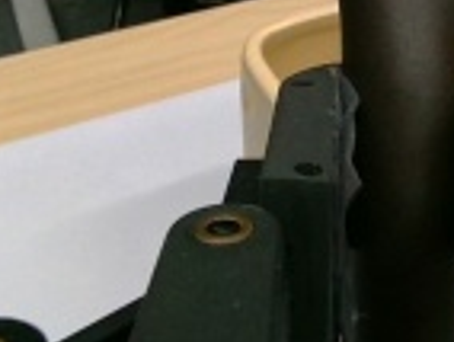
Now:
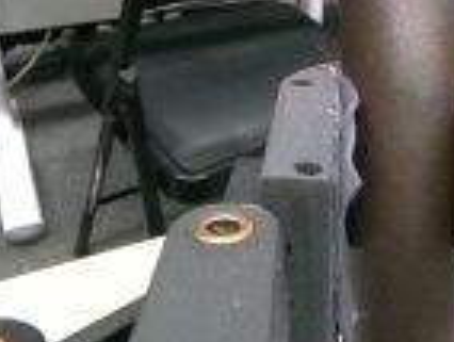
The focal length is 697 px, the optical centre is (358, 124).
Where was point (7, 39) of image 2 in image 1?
out of view
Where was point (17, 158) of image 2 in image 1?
[36, 3]
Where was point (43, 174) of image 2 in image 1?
[62, 18]
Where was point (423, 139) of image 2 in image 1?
moved
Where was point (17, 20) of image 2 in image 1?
out of view
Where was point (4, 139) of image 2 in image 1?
out of view
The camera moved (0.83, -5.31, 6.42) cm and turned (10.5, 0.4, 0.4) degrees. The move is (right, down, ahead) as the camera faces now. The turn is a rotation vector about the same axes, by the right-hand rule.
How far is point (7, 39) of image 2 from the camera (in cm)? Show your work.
Match in image 1: out of view, so can't triangulate
Depth by eye ≈ 170.7 cm
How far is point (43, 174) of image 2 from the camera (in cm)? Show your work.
Match in image 1: (62, 18)
Lens distortion: small
Corrected for the turn = (62, 18) rotated by (-10.5, -0.4, -0.4) degrees = (59, 148)
Parallax in y = 148 - 174 = -26 px
Pixels from centre = 148 - 124 = 24 px
Depth = (focal length × move down - pixels from centre × move ahead) / parallax = (697 × (-5.31) - 24 × 6.42) / (-26) = (-3701.07 - 154.08) / (-26) = -3855.15 / (-26) = 148.3 cm
